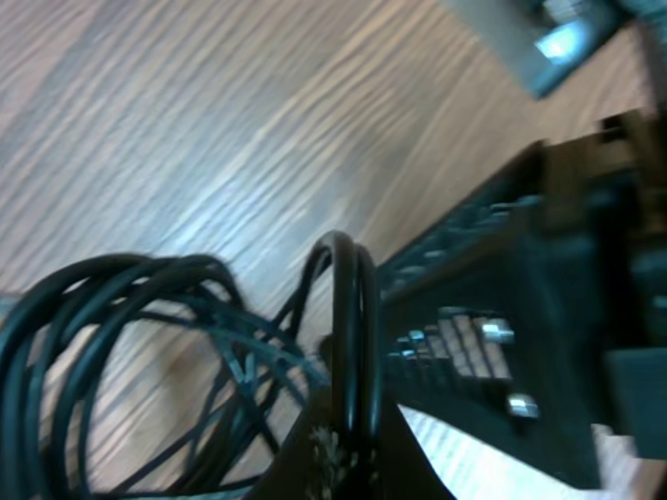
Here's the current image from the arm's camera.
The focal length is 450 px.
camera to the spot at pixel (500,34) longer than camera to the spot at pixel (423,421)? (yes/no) no
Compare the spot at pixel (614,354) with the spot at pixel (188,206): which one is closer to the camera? Between the spot at pixel (614,354) and the spot at pixel (188,206), the one closer to the camera is the spot at pixel (614,354).
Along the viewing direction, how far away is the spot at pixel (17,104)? The distance from the camera to the spot at pixel (17,104) is 10.4 inches.
